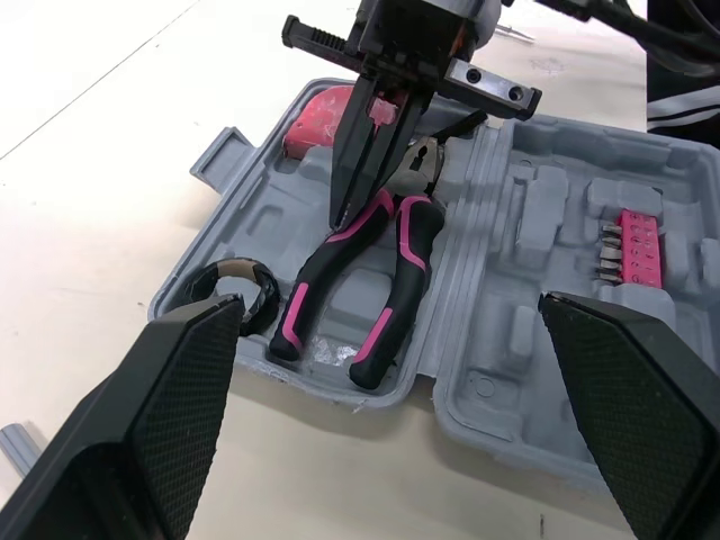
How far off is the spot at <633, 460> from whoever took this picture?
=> Depth: 69 millimeters.
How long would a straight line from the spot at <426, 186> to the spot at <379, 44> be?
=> ~75 millimeters
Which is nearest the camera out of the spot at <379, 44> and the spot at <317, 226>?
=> The spot at <379, 44> is nearer.
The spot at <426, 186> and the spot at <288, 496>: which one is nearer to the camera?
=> The spot at <288, 496> is nearer the lens.
